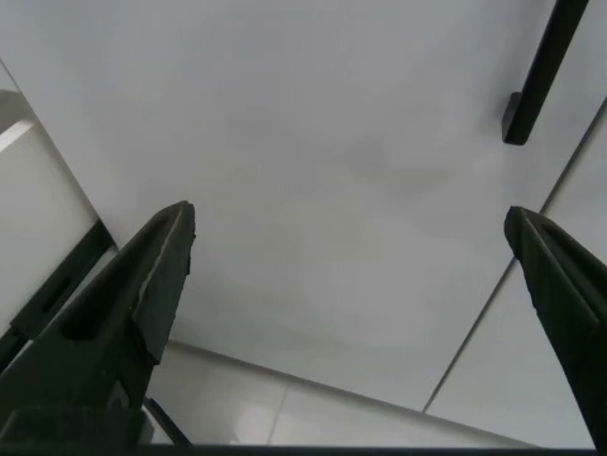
Input: What is the true 3D distance from the point at [429, 77] to the point at [252, 25]? Tell me briefly.
Output: Roughly 107 mm.
Input: What is the true 3D distance from the point at [463, 275] to the point at [578, 198]? Tell me briefly.
Output: Roughly 119 mm.
Input: What is the true 3D distance from the point at [468, 191] to the point at [106, 108]? Tell me briefly.
Output: Roughly 280 mm.
Input: Need depth of the point at [252, 25] from the camera. Tell me briefly.
Output: Roughly 240 mm.
Input: what is distance of the point at [578, 198] to the camera
Answer in a sentence.
Output: I'd say 258 mm.
Input: In this picture, how far from the camera is the point at [106, 108]? Answer in a sentence.
Output: It's 327 mm away.
